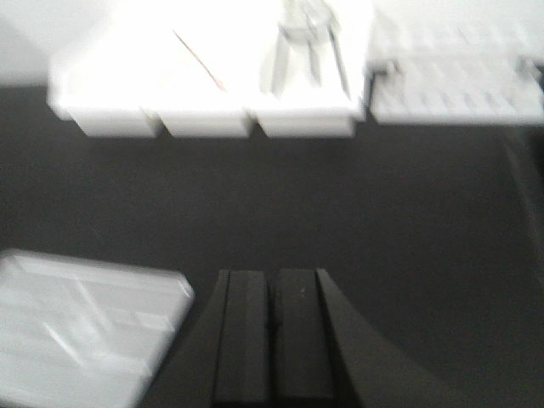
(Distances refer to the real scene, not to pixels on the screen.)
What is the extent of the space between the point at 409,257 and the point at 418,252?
0.01m

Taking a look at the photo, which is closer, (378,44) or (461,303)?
(461,303)

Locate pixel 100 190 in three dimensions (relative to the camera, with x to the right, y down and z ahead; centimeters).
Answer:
(-23.4, 0.0, 57.7)

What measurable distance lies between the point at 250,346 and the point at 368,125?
564 millimetres

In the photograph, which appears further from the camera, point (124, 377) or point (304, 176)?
point (304, 176)

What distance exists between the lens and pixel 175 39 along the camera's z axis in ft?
2.21

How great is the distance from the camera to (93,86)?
28.32 inches

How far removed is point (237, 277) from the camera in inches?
4.15

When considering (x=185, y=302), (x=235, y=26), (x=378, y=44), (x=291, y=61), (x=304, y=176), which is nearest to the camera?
(x=185, y=302)

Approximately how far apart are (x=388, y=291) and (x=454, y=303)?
0.06m

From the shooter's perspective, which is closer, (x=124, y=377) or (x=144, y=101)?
(x=124, y=377)

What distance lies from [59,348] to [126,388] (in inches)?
3.52

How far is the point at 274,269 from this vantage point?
441mm

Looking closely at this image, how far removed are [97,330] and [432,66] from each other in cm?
52.7

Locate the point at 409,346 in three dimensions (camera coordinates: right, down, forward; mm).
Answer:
(118, 133, 362)

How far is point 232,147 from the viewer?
0.61 meters

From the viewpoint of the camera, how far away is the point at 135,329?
403 mm

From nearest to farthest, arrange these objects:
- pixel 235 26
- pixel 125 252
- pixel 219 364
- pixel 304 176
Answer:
pixel 219 364 → pixel 125 252 → pixel 304 176 → pixel 235 26

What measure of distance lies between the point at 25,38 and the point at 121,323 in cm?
75.9

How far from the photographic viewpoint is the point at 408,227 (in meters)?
0.46

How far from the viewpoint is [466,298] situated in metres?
0.39

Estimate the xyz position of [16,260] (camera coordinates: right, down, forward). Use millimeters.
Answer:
(-298, 81, 495)

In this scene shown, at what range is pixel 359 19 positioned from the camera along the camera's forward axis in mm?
664
